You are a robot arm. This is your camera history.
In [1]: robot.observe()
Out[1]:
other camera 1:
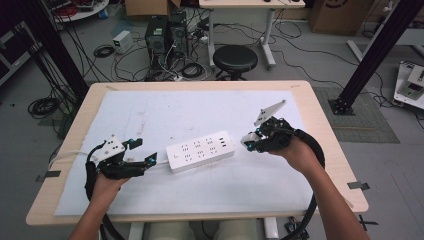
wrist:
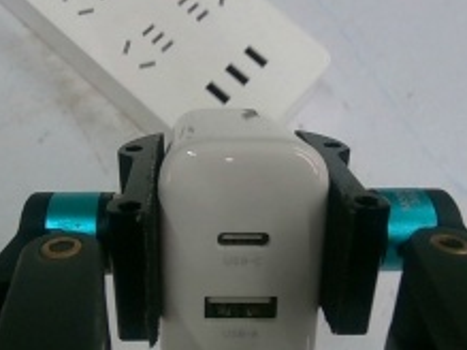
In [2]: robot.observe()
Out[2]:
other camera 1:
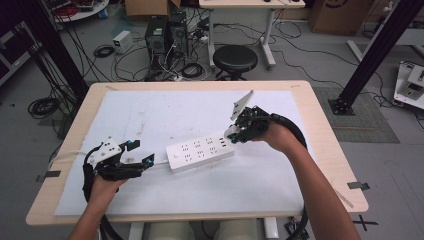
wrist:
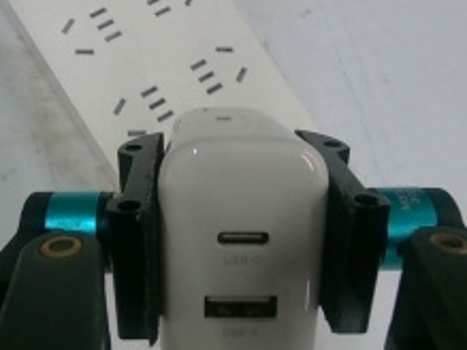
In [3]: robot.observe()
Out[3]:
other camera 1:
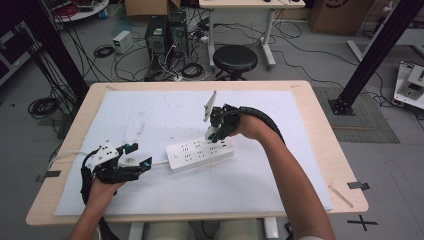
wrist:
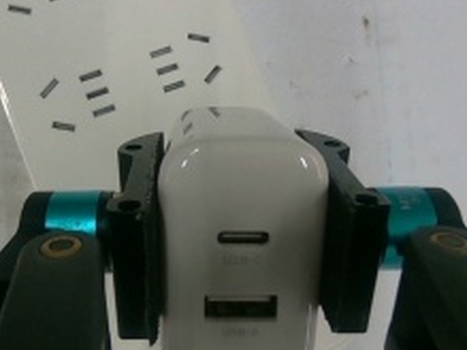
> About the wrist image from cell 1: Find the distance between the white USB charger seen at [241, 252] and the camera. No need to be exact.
9 cm
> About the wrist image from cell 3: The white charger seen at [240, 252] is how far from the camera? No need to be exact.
9 cm
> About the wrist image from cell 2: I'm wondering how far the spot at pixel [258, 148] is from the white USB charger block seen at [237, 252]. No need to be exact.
2 cm
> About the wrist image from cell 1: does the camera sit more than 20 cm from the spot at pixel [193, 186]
no
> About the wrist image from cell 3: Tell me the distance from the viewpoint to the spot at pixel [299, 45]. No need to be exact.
20 cm
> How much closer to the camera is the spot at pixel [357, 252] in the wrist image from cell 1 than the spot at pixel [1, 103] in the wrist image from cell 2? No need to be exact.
12 cm
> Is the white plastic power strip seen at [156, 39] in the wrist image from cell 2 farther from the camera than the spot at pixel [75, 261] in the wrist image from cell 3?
yes
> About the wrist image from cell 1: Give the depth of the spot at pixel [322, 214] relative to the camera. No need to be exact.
9 cm
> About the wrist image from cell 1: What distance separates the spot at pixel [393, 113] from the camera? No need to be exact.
27 cm
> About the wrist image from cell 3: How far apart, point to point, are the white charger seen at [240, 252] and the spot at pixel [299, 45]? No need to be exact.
14 cm
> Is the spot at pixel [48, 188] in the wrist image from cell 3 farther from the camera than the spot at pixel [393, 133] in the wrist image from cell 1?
no
